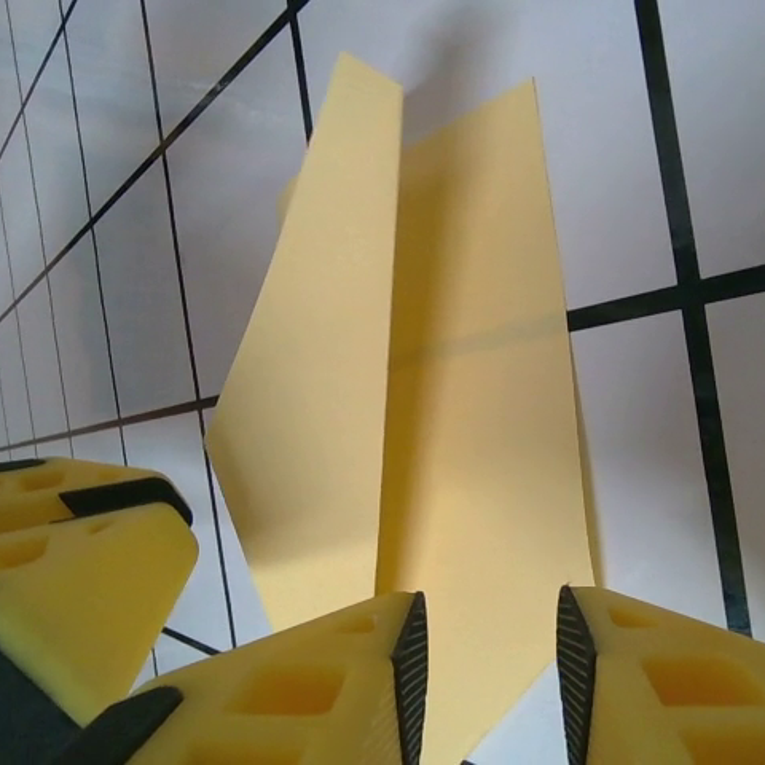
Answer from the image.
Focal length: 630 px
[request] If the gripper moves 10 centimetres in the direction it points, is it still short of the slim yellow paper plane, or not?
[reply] nope
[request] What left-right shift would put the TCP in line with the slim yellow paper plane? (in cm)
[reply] 2.8 centimetres left
